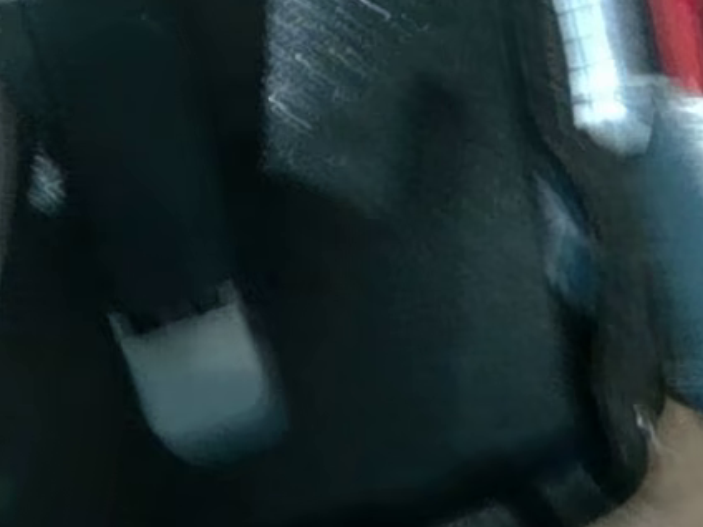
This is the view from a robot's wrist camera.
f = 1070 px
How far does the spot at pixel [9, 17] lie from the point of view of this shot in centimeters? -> About 18.2 cm.
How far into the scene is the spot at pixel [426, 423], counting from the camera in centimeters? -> About 23.9 cm.
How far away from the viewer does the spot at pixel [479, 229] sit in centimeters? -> About 23.0 cm.
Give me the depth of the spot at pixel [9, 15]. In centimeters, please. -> About 18.2 cm.
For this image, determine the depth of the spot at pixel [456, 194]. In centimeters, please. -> About 22.7 cm.
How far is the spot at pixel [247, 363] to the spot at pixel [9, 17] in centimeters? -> About 8.4 cm.
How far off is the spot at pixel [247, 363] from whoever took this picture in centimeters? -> About 21.9 cm.
